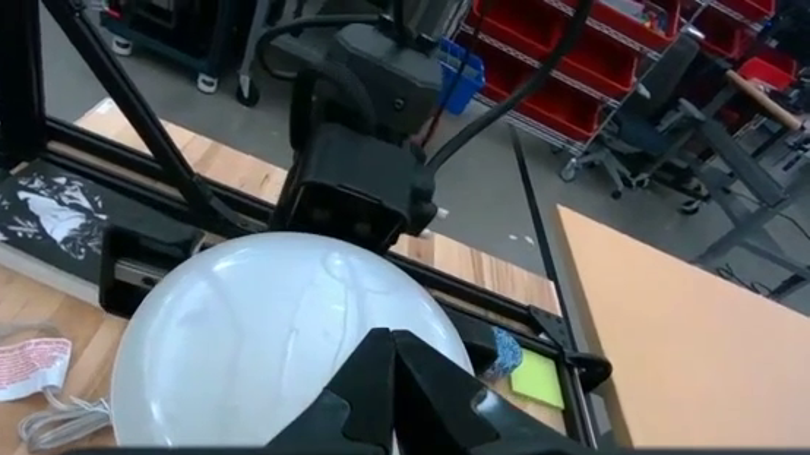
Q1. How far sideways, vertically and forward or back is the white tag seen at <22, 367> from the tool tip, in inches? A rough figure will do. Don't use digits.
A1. left by eleven inches, down by six inches and forward by nine inches

